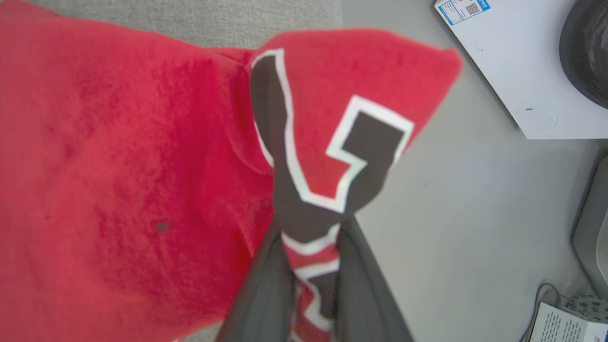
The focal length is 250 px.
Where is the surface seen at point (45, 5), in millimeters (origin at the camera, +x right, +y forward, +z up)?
(-120, 107, 77)

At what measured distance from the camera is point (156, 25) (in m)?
0.127

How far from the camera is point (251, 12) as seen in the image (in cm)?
15.0

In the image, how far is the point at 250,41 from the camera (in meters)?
0.150

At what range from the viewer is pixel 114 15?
0.119 meters

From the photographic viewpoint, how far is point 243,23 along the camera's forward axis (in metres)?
0.148

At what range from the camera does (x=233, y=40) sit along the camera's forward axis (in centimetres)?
14.5

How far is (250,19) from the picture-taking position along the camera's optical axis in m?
0.149

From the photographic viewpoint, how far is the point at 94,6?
0.376ft

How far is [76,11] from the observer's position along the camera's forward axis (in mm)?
112
